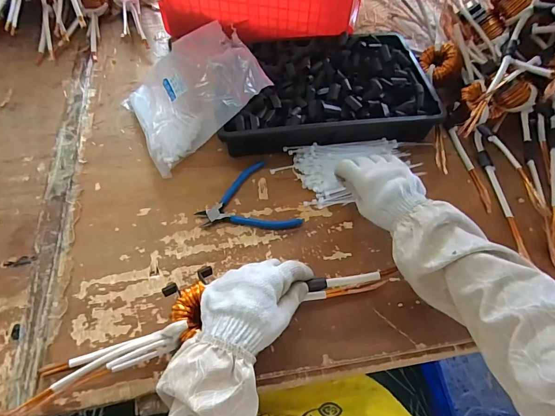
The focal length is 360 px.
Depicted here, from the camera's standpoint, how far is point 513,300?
33.6cm

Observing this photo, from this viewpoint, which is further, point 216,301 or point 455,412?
point 455,412

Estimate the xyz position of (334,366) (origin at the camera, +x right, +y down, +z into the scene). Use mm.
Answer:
(68, 190, 425)

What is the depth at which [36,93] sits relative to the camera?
0.665 meters

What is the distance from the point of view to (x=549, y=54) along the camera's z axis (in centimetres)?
57.5

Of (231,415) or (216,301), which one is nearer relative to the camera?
(231,415)

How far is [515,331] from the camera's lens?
0.316m

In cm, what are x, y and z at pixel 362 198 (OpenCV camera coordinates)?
(11.1, -1.2, 47.4)

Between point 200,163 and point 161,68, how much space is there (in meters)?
0.180

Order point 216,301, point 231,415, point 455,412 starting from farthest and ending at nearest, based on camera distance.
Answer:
point 455,412, point 216,301, point 231,415

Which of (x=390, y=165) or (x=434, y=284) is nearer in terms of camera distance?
(x=434, y=284)

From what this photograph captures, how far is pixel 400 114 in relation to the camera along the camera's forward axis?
586 mm

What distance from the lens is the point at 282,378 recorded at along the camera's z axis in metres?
0.424

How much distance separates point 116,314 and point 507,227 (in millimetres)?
553

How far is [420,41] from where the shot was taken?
820 mm

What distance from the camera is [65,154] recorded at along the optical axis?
22.93 inches

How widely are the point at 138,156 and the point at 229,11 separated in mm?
345

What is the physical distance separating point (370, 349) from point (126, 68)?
2.196 feet

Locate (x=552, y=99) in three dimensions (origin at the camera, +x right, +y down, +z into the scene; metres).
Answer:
(0.421, -0.166, 0.556)

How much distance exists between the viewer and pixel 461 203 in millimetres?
567

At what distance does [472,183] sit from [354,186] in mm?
236

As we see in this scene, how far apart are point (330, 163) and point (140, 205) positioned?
0.296 m

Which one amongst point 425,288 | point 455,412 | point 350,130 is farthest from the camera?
point 455,412
